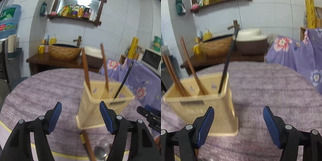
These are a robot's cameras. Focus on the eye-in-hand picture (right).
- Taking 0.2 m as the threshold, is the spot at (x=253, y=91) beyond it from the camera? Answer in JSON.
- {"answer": true}
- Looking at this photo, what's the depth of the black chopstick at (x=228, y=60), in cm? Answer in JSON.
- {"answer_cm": 19}
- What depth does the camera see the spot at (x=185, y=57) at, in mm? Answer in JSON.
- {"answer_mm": 902}
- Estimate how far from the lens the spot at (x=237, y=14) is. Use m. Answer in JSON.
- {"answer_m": 0.90}
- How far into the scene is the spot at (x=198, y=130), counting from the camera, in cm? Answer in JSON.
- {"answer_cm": 7}
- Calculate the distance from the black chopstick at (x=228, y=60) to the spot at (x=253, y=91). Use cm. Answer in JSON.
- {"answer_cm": 21}
